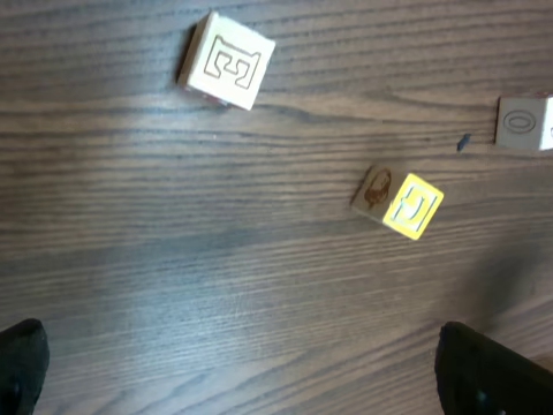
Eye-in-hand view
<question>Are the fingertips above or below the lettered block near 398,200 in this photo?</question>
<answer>The fingertips appear below the lettered block near 398,200 in the photo.</answer>
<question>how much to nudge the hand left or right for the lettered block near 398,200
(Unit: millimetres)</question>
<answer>Looks like 86 mm right.</answer>
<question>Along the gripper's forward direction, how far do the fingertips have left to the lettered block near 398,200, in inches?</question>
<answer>The lettered block near 398,200: 4.3 in.</answer>
